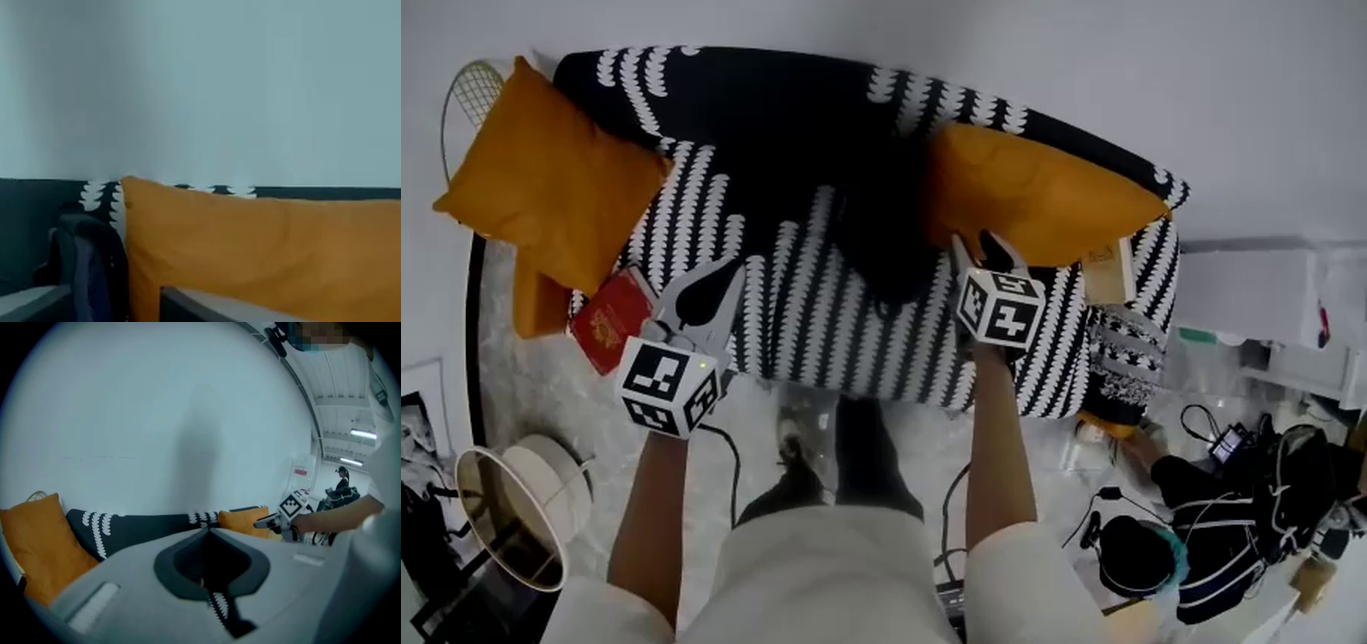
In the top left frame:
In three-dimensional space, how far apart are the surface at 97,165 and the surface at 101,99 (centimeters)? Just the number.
13.3
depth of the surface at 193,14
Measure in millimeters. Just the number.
323
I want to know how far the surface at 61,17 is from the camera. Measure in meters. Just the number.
0.316
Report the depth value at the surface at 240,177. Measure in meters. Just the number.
0.428
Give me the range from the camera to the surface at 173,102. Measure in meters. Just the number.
0.383
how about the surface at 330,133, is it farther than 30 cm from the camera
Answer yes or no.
yes
